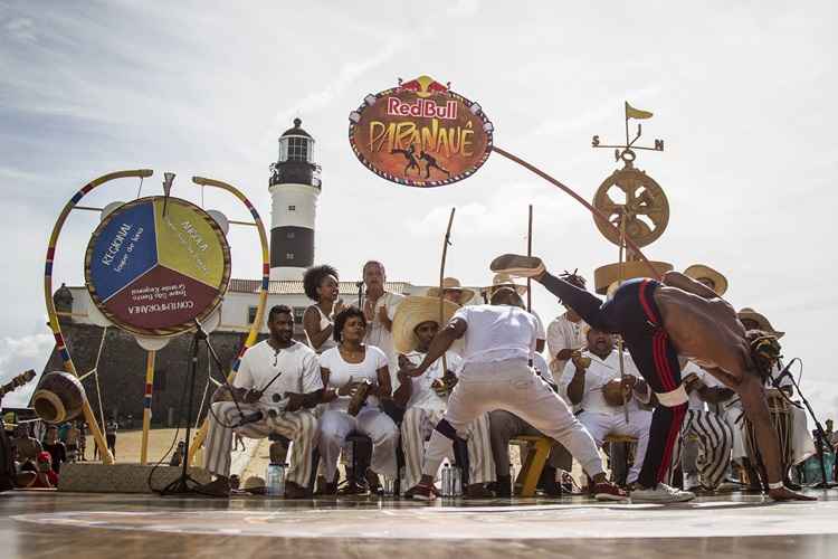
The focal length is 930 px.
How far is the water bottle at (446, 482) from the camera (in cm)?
719.9
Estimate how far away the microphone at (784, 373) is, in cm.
657.0
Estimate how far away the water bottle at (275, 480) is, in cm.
709.0
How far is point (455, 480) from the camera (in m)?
7.18
